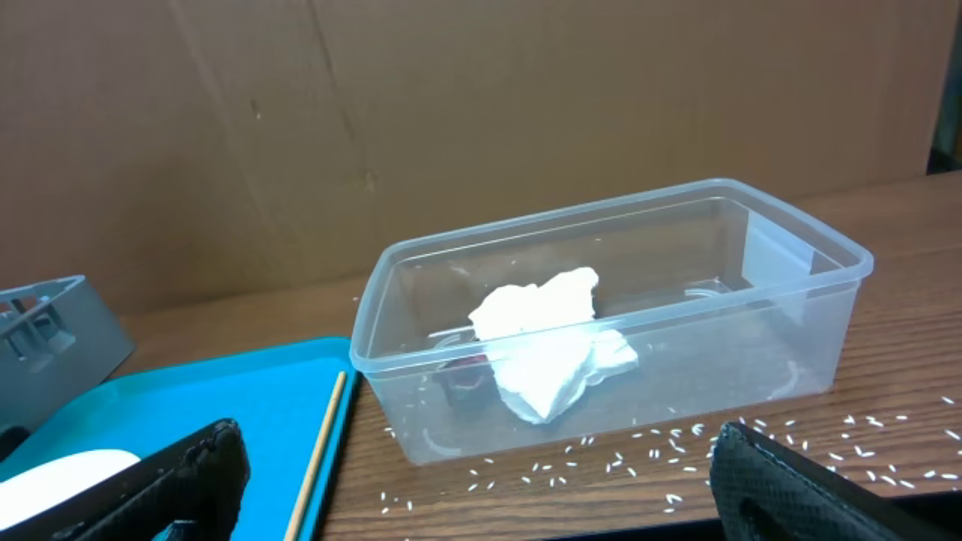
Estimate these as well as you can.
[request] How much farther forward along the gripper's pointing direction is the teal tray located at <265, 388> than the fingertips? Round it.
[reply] 29 cm
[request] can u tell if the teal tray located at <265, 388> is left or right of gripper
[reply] left
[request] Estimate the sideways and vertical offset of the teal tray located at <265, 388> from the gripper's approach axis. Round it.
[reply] 20 cm to the left; 22 cm down
